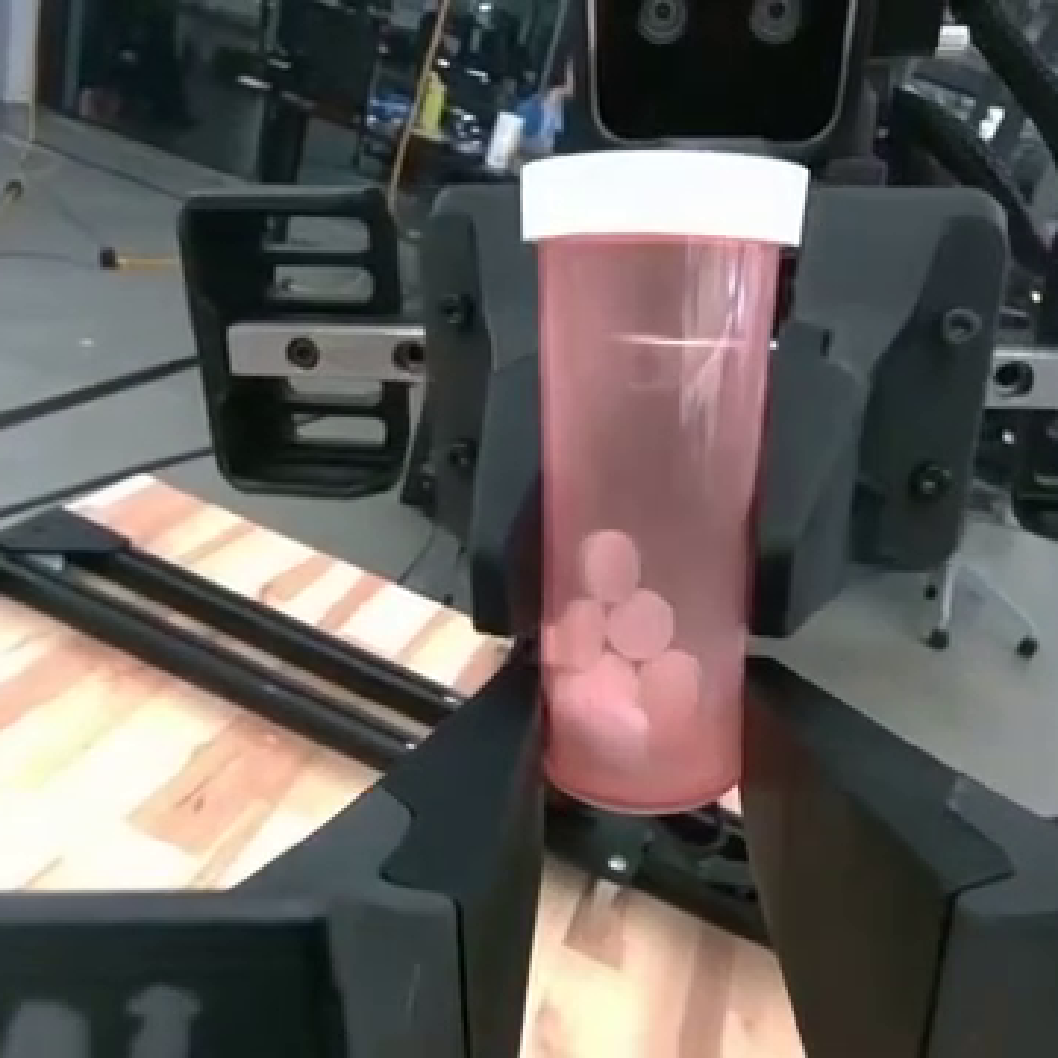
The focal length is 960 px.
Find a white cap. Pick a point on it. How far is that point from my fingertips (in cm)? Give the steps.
Where the fingertips would meet: at (635, 705), depth ~ 11.0 cm
White cap: at (606, 192), depth ~ 8.7 cm
Ahead = object depth - fingertip depth = 8.7 - 11.0 = -2.3 cm
Right of the fingertips ~ -0.5 cm
Down from the fingertips ~ -5.1 cm
Distance = sqrt(ahead**2 + right**2 + down**2) = sqrt((-2.3)**2 + (-0.5)**2 + (-5.1)**2) = 5.6 cm
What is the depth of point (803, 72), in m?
0.161
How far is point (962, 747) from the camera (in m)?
2.608
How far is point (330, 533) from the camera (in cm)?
248.8
